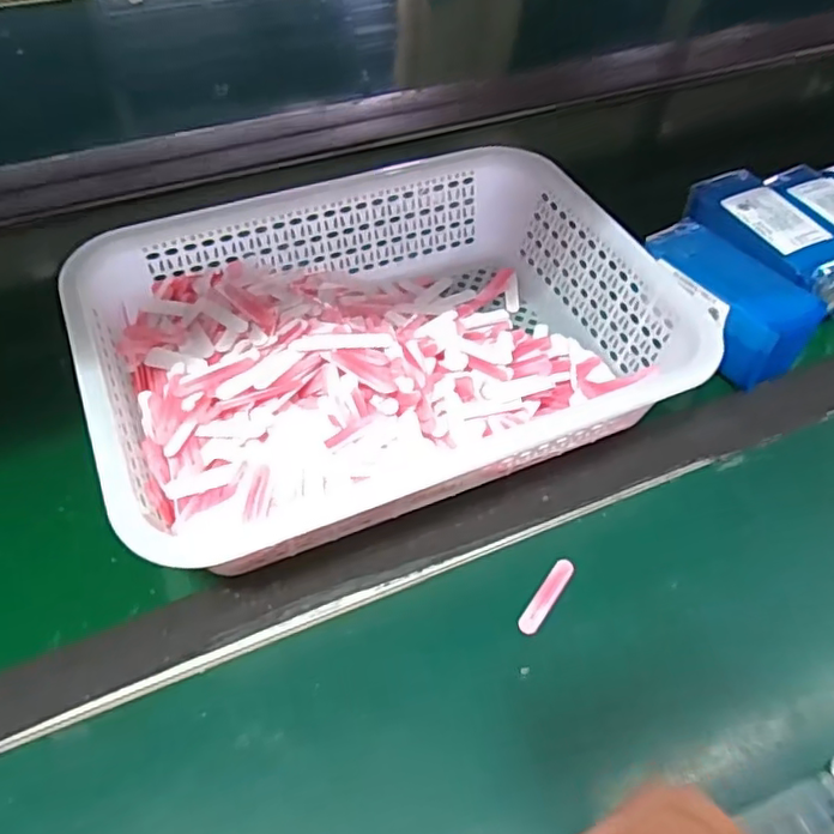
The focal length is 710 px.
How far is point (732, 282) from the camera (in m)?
0.49
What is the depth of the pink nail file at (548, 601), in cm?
40.0
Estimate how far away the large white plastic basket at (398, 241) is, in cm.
47.1
